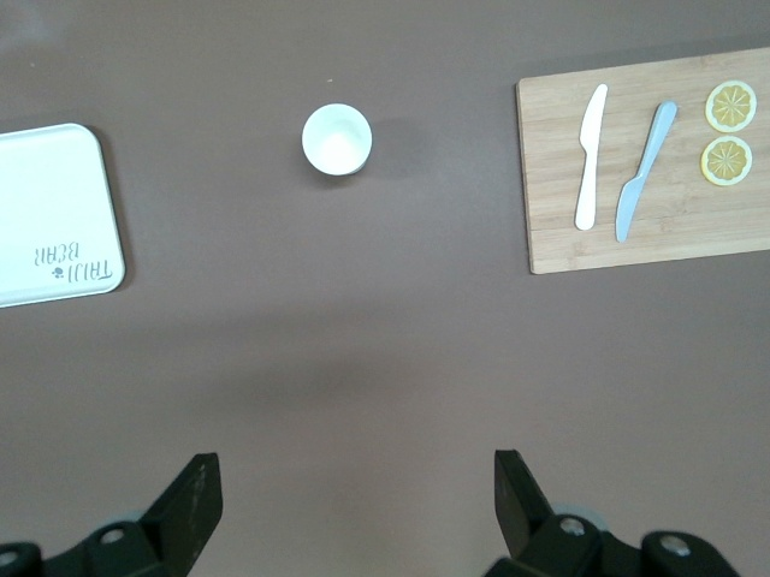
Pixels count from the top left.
[INFO] object width the cup: 7.7 cm.
[INFO] distance from camera to the cup: 55.5 cm.
